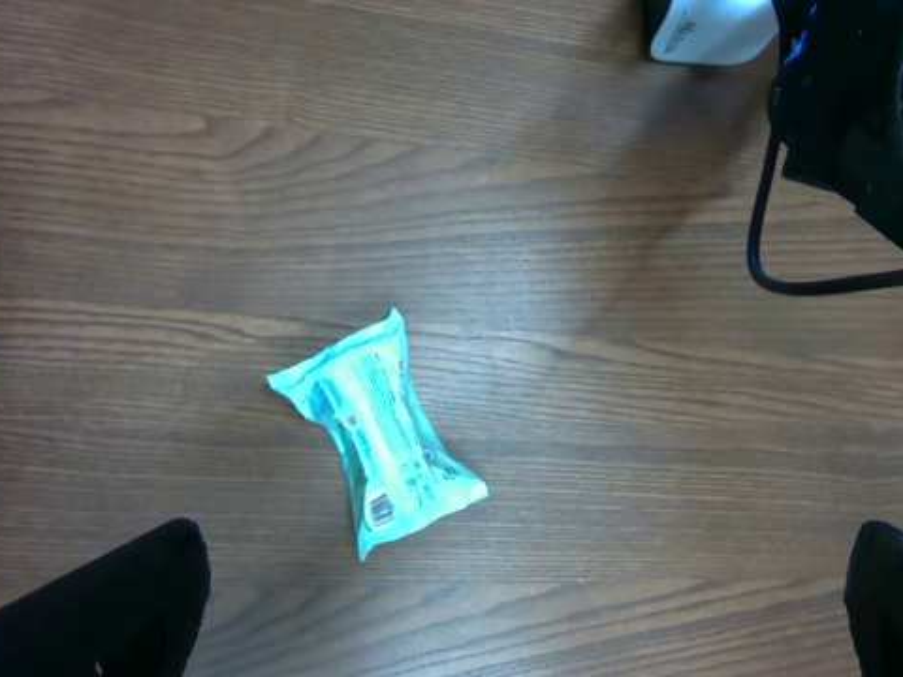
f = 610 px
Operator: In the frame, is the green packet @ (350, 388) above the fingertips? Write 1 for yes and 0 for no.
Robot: 1.
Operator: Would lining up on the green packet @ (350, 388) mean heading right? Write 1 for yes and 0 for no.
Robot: 0
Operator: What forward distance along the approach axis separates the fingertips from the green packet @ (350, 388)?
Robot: Around 9.1in to go.
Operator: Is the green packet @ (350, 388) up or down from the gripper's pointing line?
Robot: Move down.
